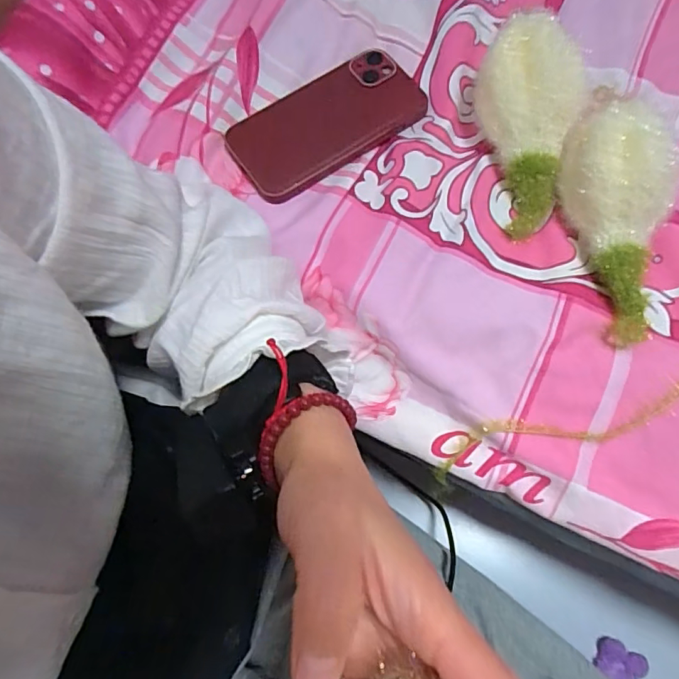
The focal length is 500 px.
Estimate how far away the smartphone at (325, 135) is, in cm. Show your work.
Opposite edges: (242, 173), (407, 74)
Actual size parallel to the image plane: about 14.3 cm
Size in the image = sqrt((407 - 242)^2 + (173 - 74)^2) = 192 px
Depth = focal length * actual size / size in the image = 500 * 14.3 / 192 = 37.2 cm
